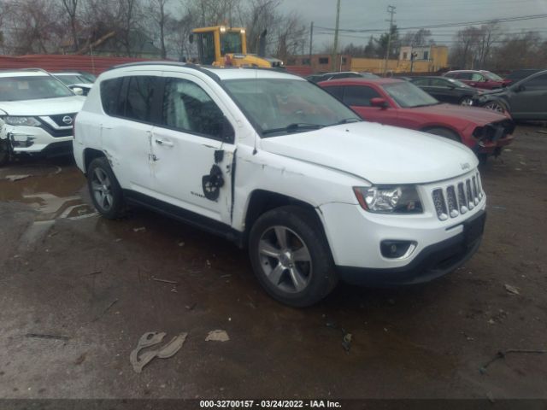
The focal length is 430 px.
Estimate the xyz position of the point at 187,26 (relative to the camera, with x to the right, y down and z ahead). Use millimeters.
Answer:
(-8241, -17098, 40844)

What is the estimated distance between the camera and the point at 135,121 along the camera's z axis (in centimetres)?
445

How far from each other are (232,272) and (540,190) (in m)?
5.37

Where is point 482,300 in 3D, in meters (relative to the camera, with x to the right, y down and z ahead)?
(1.73, 0.79, 3.53)

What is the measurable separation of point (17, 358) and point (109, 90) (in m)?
3.14

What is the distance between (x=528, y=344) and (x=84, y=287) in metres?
3.58

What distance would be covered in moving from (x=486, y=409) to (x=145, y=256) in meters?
3.26

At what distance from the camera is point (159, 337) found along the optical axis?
3062 mm

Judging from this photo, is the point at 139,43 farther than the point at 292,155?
Yes

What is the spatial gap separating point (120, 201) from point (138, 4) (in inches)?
1603

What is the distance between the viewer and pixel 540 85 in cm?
1252

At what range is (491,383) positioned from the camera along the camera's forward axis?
8.61 feet

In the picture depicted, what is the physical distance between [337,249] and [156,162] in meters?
2.15

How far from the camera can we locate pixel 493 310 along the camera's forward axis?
3387mm

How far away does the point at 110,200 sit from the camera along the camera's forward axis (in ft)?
16.8

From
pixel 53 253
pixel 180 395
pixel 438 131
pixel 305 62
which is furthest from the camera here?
pixel 305 62

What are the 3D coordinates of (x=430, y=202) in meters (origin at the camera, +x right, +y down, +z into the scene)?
(1.06, -0.02, 2.88)

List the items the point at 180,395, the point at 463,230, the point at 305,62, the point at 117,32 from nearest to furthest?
the point at 180,395 < the point at 463,230 < the point at 117,32 < the point at 305,62

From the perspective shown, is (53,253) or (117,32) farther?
(117,32)

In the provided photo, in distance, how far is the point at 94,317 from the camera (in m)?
3.33

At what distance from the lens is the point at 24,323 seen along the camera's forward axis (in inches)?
129

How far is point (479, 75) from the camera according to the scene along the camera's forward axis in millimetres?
23672

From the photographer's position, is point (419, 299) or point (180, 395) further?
point (419, 299)
